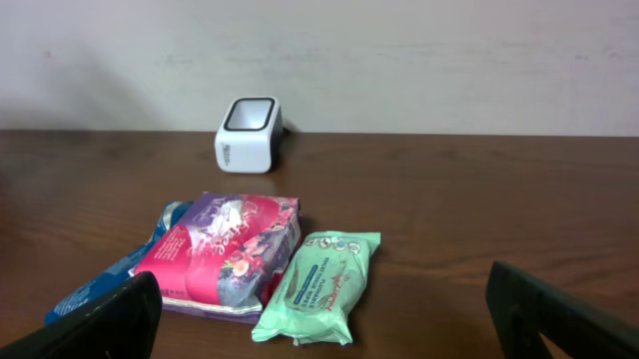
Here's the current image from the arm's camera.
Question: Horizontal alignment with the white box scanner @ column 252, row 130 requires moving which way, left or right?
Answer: left

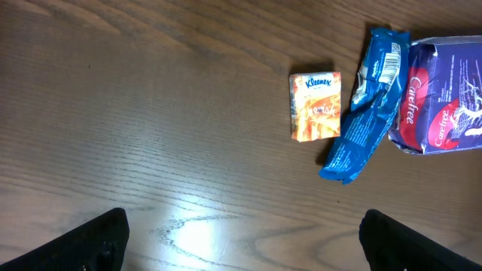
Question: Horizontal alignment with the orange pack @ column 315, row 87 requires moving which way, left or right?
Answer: right

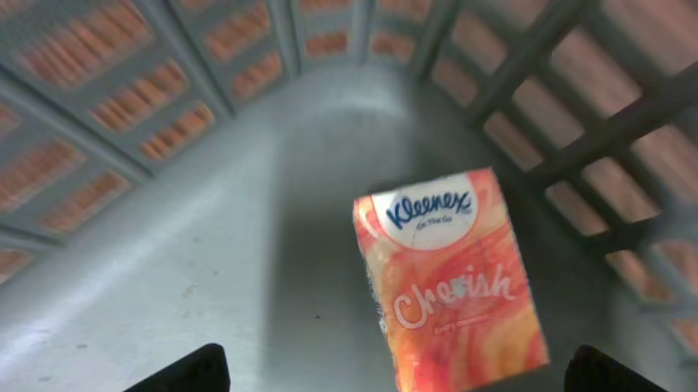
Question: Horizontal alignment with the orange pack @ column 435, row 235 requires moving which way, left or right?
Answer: right

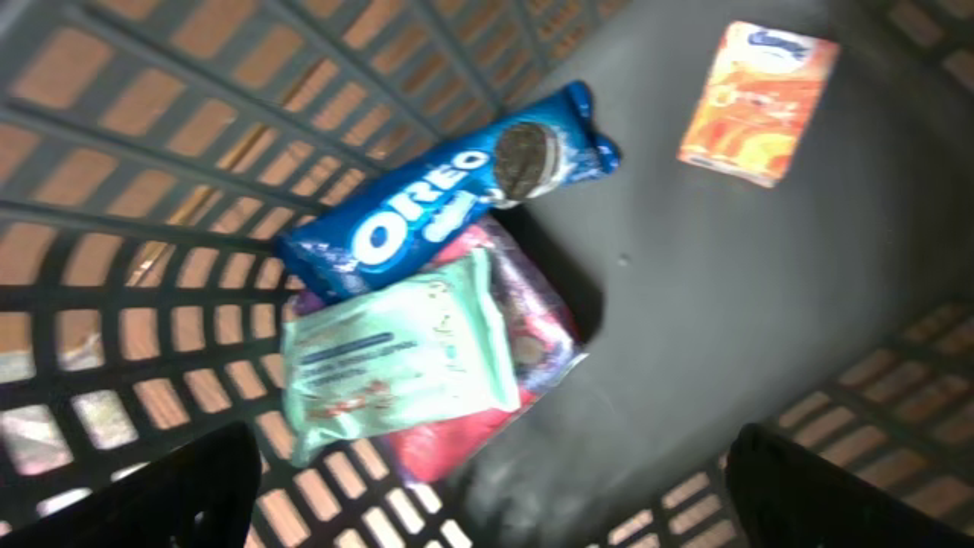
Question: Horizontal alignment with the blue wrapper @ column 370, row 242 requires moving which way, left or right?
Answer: left

